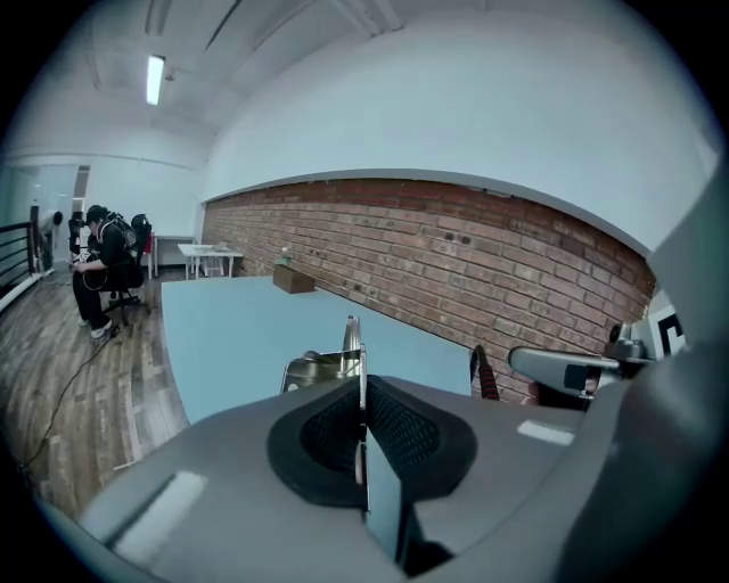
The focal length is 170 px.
[request] Distance, the wall at pixel <456, 251> to the point at <494, 389>, in mm? Reply in plain English.
[reply] Looks like 545 millimetres.
[request] How far away does the wall at pixel <456, 251> sit from the point where this was shot, in mm? Reply in plain English.
[reply] Roughly 664 millimetres.
[request] What's the depth to the point at <245, 158>, in mm? Reply in plain English.
[reply] Estimated at 1261 millimetres.
